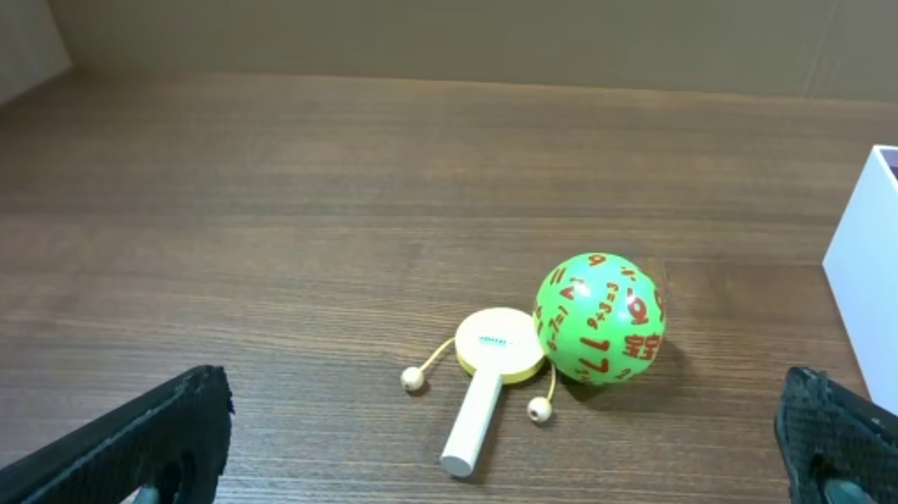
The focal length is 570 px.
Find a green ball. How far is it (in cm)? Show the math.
Position in the image: (598, 306)
Edges: (570, 258), (629, 376)
Size in the image = √((629 - 570)² + (376 - 258)²) = 132 px
Physical size ≈ 6.2 cm
Distance from the camera = focal length · physical size / size in the image = 570 · 6.2 / 132 = 26.8 cm
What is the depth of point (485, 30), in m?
0.599
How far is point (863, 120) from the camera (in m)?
0.566
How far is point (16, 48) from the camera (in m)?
0.584
